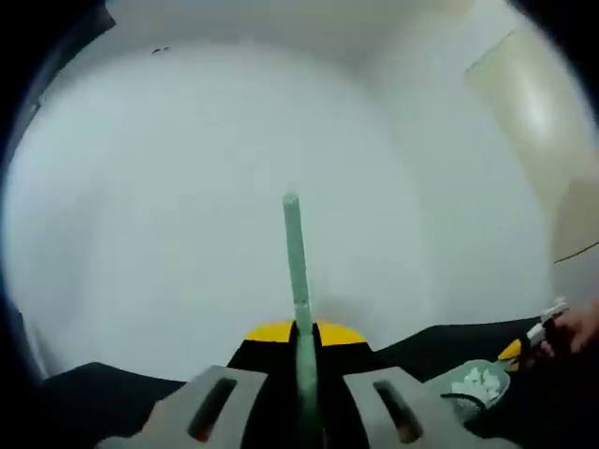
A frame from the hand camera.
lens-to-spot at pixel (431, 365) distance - 31.8 cm
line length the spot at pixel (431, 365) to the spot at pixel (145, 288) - 72.8 cm
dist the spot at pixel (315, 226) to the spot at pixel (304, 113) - 48.4 cm
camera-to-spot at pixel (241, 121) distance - 59.3 cm
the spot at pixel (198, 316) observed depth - 39.5 cm
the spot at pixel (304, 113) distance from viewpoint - 70.3 cm
